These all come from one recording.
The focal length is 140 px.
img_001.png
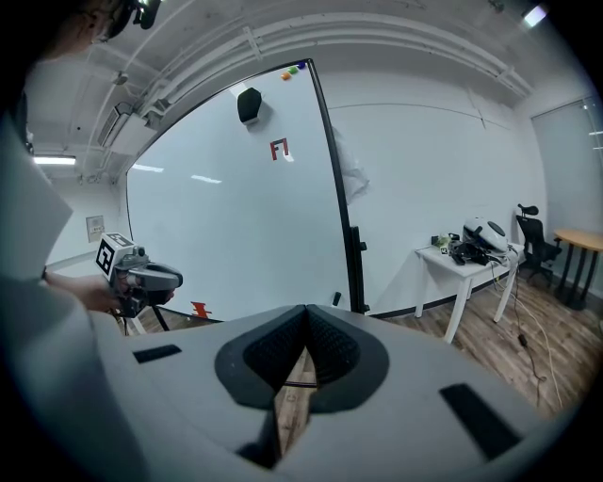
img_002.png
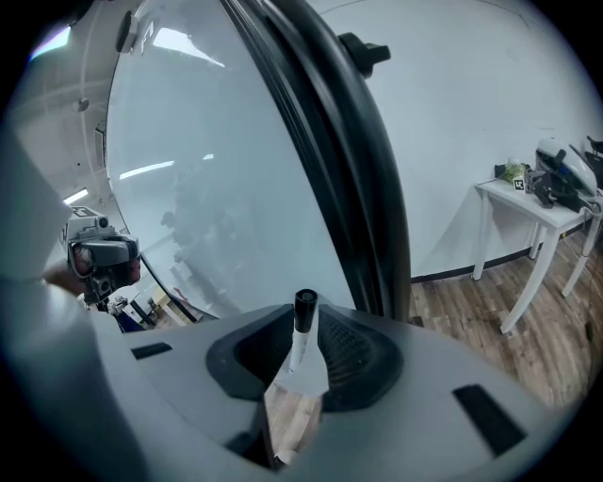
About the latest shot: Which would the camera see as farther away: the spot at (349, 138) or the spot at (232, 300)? spot at (232, 300)
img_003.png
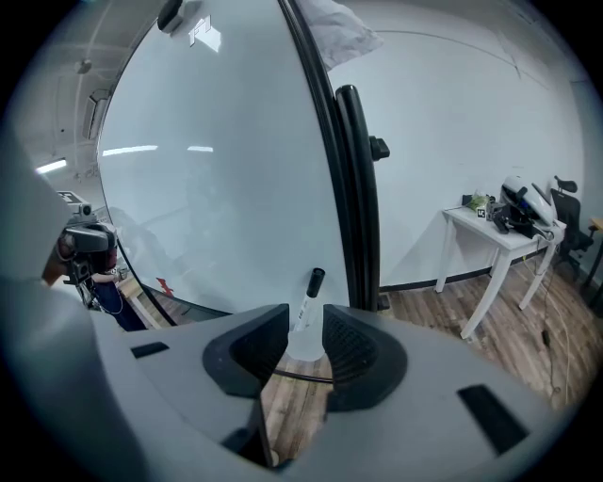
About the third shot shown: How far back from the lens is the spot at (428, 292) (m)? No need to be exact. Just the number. 1.01
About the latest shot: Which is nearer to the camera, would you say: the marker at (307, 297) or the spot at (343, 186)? spot at (343, 186)
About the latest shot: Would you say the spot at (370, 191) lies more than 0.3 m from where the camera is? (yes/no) no
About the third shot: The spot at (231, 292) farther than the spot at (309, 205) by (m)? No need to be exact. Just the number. 0.11
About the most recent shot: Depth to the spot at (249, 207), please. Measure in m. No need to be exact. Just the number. 0.17
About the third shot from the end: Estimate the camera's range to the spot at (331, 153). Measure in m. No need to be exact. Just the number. 0.34
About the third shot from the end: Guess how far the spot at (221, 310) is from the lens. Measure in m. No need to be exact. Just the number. 0.49
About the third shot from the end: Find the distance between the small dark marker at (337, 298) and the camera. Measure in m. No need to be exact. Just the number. 0.39
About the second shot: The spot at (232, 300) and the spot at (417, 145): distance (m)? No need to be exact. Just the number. 1.06
